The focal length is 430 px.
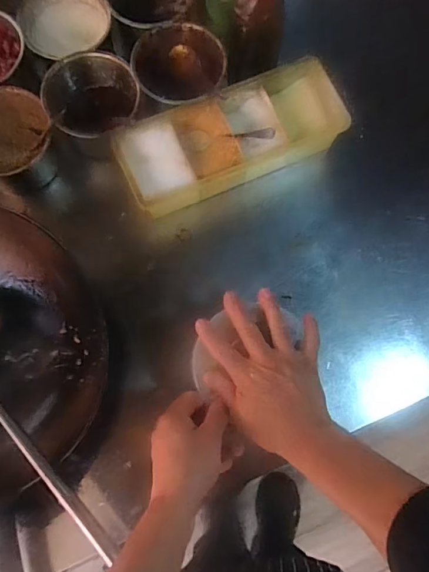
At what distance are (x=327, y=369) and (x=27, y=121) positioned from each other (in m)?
0.56

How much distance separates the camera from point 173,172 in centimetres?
59.2

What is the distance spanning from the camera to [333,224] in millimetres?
638

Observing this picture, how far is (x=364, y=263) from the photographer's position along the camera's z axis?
24.27 inches

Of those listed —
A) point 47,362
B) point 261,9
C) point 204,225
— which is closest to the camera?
point 261,9

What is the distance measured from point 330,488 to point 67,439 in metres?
0.33

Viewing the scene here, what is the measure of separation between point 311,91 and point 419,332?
37.2cm

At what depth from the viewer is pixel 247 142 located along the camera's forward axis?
0.59 metres

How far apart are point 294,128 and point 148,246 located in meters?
0.27

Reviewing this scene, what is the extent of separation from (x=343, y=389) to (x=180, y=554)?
0.30 metres

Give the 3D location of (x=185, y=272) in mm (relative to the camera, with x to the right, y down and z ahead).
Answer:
(-41, -19, 611)

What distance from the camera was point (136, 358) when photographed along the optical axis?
596 mm

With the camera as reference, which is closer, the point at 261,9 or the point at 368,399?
the point at 261,9

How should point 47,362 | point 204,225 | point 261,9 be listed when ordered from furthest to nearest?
point 204,225 > point 47,362 > point 261,9

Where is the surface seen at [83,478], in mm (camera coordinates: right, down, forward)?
(-167, 246, 548)

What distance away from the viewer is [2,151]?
606mm

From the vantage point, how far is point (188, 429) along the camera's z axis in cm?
44.3

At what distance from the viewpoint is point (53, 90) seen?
58.9 cm

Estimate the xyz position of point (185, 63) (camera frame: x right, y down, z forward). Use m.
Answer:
(-0.044, -0.338, 0.651)

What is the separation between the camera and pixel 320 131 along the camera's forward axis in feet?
2.00

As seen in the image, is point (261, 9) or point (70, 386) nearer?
point (261, 9)

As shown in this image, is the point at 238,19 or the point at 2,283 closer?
the point at 238,19

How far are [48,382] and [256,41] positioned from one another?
518mm
